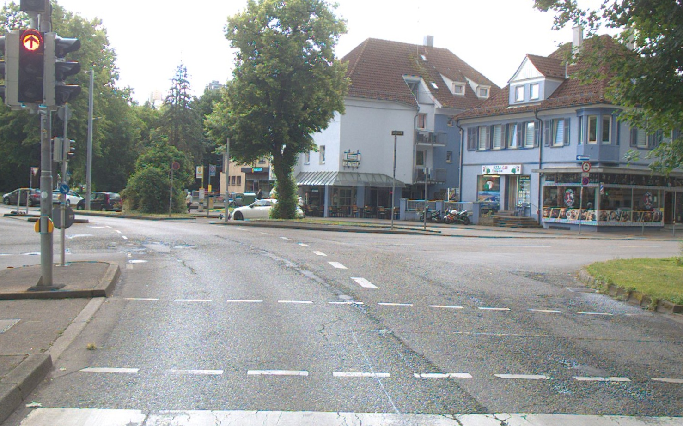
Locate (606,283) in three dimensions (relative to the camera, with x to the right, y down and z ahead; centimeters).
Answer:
(479, 121, 1356)

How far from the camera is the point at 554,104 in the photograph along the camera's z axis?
4641cm

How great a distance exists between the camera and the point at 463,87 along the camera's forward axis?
62.7 m

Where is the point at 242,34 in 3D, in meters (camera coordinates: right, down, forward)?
(-4.78, -8.23, 35.75)

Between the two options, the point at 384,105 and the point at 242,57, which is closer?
the point at 242,57

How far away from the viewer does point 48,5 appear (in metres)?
10.3

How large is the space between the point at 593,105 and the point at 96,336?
4035cm

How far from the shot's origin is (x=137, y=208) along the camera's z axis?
147ft

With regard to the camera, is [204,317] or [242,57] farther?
[242,57]

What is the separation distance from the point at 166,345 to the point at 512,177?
45660 millimetres

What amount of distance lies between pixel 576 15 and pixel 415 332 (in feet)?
35.4

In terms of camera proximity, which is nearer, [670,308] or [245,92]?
[670,308]

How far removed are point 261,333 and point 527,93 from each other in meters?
44.4

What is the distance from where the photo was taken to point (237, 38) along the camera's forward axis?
34.8 metres

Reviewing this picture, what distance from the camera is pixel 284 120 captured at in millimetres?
37565

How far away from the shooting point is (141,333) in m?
7.81

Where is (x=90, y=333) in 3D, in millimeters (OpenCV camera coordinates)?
(-2532, 1166, 7548)

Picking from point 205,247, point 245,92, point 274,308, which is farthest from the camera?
point 245,92

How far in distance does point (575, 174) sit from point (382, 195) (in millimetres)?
23594

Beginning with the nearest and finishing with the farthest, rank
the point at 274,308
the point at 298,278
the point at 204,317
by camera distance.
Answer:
1. the point at 204,317
2. the point at 274,308
3. the point at 298,278

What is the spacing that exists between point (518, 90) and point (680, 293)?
40.2m

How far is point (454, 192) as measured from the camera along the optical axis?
176 feet

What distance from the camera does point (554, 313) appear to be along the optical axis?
33.6 feet
